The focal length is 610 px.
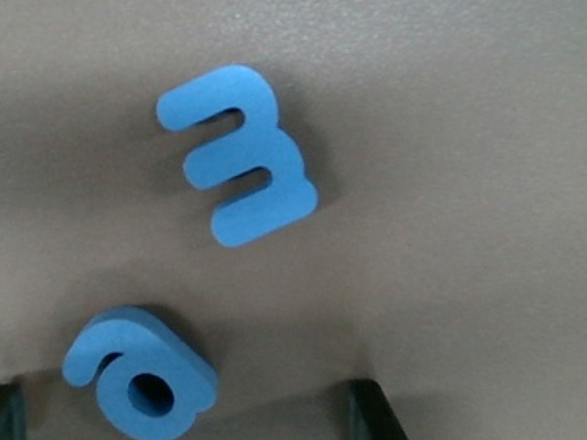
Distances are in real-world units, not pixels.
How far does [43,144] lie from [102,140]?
0.013m

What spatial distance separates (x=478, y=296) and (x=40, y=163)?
0.336 feet

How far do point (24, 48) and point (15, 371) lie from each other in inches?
2.95

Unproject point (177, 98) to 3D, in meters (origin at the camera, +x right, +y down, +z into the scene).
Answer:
(-0.024, -0.025, 0.123)

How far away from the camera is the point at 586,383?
15.1 cm

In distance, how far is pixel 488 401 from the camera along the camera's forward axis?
0.494 feet

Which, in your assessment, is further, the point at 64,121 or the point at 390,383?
the point at 390,383

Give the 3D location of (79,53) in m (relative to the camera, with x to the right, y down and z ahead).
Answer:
(-0.046, -0.036, 0.124)

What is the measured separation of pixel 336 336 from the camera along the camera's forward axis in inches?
5.68

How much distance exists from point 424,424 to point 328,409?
2.3cm

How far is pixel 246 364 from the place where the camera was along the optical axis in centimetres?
14.5

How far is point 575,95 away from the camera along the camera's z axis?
13.5cm

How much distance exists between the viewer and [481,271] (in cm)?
14.3

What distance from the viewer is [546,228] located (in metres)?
0.141

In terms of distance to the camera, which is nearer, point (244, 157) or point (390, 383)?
point (244, 157)

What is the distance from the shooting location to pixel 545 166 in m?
0.138

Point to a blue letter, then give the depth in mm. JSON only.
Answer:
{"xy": [141, 374], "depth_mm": 142}

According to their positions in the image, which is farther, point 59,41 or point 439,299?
point 439,299
